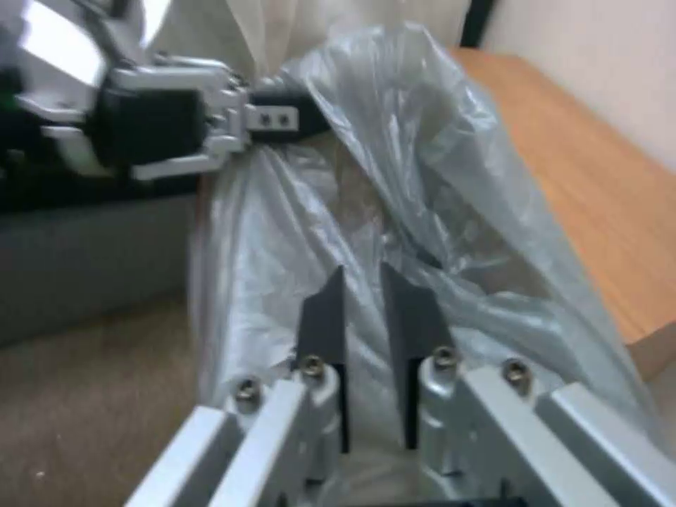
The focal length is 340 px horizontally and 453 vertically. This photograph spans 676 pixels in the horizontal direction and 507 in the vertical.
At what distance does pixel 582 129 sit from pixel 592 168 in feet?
0.279

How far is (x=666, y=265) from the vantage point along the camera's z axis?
29.1 centimetres

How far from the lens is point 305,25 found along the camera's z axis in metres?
0.483

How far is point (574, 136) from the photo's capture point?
0.410m

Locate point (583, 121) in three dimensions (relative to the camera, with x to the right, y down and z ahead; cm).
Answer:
(32.8, -13.4, 45.0)

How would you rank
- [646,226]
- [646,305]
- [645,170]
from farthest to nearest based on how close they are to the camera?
[645,170], [646,226], [646,305]

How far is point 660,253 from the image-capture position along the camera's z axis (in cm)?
30.1

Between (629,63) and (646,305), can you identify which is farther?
(629,63)

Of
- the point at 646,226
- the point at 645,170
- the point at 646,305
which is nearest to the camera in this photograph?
the point at 646,305

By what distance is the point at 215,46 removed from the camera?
14.73 inches

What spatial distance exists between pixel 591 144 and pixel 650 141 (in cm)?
12.2

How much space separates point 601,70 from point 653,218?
0.814 ft

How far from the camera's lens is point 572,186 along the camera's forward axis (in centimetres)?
33.3

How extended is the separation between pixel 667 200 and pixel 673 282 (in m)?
0.135

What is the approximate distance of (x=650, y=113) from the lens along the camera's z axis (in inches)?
17.79

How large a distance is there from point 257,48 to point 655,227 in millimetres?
419

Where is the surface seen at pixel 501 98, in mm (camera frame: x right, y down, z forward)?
(208, -149, 430)

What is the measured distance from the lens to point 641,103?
458 millimetres

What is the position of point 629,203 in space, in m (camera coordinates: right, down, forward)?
(0.295, -0.039, 0.341)

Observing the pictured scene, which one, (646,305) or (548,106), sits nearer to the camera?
(646,305)

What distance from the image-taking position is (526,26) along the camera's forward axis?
582mm

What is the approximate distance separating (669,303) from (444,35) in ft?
1.627
